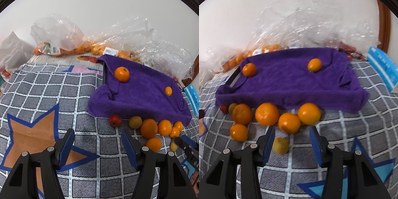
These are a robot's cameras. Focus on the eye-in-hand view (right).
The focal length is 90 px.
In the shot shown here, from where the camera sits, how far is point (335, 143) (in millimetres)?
121

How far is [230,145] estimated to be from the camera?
0.126m

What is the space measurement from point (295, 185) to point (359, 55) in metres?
0.406

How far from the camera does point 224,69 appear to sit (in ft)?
1.091

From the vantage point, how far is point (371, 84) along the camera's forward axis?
0.186 m

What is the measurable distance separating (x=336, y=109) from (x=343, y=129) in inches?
1.48

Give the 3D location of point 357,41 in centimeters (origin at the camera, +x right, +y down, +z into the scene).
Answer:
(25.1, -24.5, 28.4)

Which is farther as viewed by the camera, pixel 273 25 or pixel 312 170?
pixel 273 25

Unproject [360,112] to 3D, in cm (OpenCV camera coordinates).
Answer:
(11.5, 2.3, 14.6)

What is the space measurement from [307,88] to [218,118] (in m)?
0.231

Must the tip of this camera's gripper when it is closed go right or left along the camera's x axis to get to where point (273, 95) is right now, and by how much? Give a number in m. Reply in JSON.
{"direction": "left", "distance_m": 0.034}

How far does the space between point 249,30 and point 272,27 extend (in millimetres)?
150

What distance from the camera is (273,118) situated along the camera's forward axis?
0.141 metres

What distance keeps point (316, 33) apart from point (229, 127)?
358 mm

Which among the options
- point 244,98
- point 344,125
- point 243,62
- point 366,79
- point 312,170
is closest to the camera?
point 312,170

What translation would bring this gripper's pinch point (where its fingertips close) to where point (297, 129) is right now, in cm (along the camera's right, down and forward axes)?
(0.6, 0.0, 0.5)

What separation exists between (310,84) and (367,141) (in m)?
0.159

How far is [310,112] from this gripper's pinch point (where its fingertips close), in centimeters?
3.6

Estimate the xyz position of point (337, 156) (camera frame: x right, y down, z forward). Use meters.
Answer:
(0.029, 0.041, 0.056)

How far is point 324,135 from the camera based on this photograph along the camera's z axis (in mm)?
132

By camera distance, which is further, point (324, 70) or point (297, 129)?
point (324, 70)

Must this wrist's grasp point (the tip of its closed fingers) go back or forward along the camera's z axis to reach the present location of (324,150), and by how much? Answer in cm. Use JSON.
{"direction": "back", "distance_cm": 6.0}

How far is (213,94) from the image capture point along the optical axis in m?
0.242

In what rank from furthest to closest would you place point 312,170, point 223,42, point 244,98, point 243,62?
1. point 223,42
2. point 243,62
3. point 244,98
4. point 312,170

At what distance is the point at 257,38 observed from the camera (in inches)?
12.33

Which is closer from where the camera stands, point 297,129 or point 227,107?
point 297,129

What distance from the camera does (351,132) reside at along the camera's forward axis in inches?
4.91
